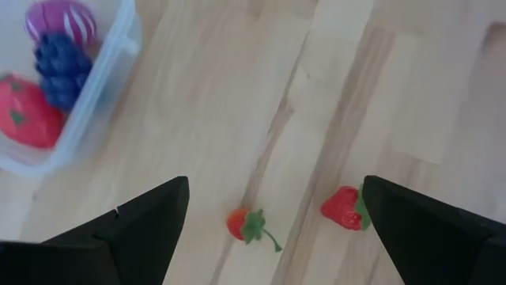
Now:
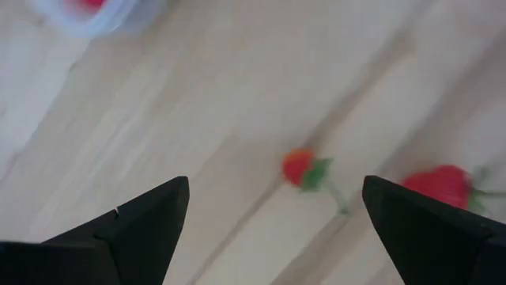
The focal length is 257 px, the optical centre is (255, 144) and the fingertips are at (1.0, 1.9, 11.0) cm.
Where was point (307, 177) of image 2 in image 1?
[248, 230]
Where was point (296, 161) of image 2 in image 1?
[236, 218]
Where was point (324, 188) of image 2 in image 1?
[264, 235]
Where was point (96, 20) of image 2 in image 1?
[51, 158]
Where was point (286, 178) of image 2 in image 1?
[232, 235]
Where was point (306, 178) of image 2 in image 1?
[246, 231]
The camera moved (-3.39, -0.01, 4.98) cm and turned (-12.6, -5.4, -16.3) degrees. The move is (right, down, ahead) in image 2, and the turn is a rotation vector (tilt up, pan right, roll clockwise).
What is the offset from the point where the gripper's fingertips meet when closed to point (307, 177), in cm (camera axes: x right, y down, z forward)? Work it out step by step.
Match in image 1: (248, 230)
Lens distortion: small
With the camera's turn undone = (248, 230) rotated by (12.6, 5.4, 16.3) degrees = (257, 169)
Disparity in x = 257 − 307 = -50 px
Pixels from centre = 257 − 255 = 2 px
Depth = (focal length × move right − pixels from centre × move ahead) ÷ disparity = (257 × (-3.39) − 2 × 4.98) ÷ (-50) = (-871.23 − 9.96) ÷ (-50) = -881.19 ÷ (-50) = 17.6 cm
Right of the camera = (x − centre x) × depth ÷ focal length = (307 − 255) × 17.6 ÷ 257 = 3.6 cm
Down from the camera = (y − centre y) × depth ÷ focal length = (177 − 144) × 17.6 ÷ 257 = 2.3 cm
From the fingertips = (right, down, depth) − fingertips = (3.6, 2.3, 17.6) − (1.0, 1.9, 11.0) = (2.6, 0.4, 6.6) cm
Would closing now pinch that exact spot? no
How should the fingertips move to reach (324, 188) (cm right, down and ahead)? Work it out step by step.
Match in image 1: (264, 235)
Lens distortion: small
With the camera's turn undone = (264, 235) rotated by (12.6, 5.4, 16.3) degrees = (270, 178)
Disparity in x = 270 − 324 = -54 px
Pixels from centre = 270 − 255 = 15 px
Depth = (focal length × move right − pixels from centre × move ahead) ÷ disparity = (257 × (-3.39) − 15 × 4.98) ÷ (-54) = (-871.23 − 74.7) ÷ (-54) = -945.93 ÷ (-54) = 17.5 cm
Right of the camera = (x − centre x) × depth ÷ focal length = (324 − 255) × 17.5 ÷ 257 = 4.7 cm
Down from the camera = (y − centre y) × depth ÷ focal length = (188 − 144) × 17.5 ÷ 257 = 3.0 cm
From the fingertips = (right, down, depth) − fingertips = (4.7, 3.0, 17.5) − (1.0, 1.9, 11.0) = (3.7, 1.1, 6.5) cm
Would closing now pinch that exact spot? no
